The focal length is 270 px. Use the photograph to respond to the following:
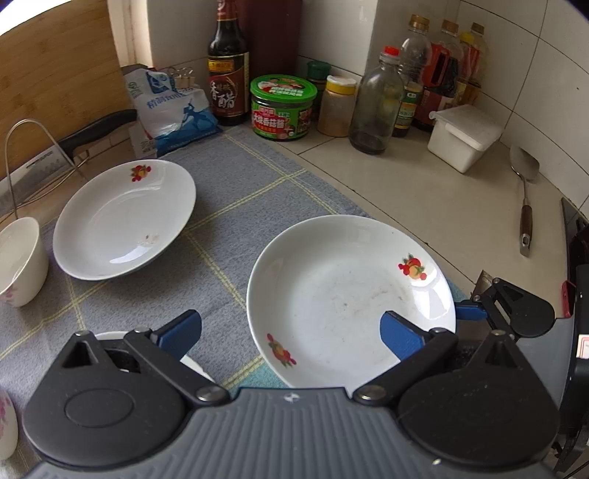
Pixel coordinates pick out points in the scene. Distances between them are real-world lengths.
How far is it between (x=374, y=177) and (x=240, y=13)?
0.342 m

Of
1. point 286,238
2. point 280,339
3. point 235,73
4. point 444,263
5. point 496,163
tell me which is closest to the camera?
point 280,339

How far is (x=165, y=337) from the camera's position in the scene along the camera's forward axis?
3.86 inches

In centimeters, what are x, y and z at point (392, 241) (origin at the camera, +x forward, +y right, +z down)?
(26.1, 10.1, -0.6)

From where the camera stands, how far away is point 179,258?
0.855 feet

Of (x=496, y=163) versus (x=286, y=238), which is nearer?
(x=286, y=238)

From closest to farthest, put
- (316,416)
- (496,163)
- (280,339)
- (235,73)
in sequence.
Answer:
(316,416)
(280,339)
(235,73)
(496,163)

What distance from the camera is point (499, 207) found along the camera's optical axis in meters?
0.368

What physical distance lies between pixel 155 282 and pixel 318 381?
0.572 ft

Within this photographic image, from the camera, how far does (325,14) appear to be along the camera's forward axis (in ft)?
1.110

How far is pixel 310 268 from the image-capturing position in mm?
256

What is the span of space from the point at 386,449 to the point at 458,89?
2.111 ft

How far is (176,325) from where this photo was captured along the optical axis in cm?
11.0

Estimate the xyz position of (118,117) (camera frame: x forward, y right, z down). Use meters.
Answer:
(0.300, -0.245, -0.184)

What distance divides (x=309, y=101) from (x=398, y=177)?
175 millimetres

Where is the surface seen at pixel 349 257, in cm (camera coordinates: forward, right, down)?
(26.7, 5.7, 1.0)

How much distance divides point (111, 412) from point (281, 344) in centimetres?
16.7

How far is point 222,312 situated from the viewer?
0.230 metres

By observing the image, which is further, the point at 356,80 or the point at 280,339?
the point at 356,80

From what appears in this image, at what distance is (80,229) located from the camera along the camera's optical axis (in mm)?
254

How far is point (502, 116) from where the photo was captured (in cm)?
51.9

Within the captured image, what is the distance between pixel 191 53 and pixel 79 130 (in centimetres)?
25.0

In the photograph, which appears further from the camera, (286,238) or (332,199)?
(332,199)
